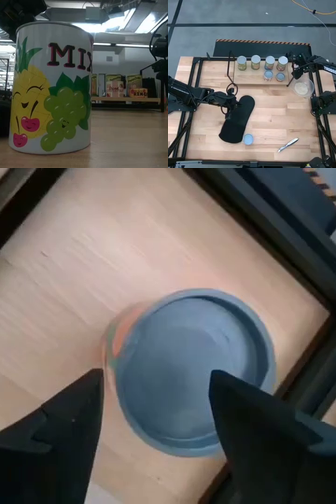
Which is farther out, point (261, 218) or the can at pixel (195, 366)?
point (261, 218)
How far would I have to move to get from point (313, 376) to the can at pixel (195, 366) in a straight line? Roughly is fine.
approx. 92 mm
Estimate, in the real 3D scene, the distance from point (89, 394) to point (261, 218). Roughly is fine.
approx. 134 mm
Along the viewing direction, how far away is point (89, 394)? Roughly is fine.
approx. 81 mm
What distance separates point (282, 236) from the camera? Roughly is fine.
approx. 168 mm
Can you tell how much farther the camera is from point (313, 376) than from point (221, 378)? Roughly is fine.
approx. 76 mm
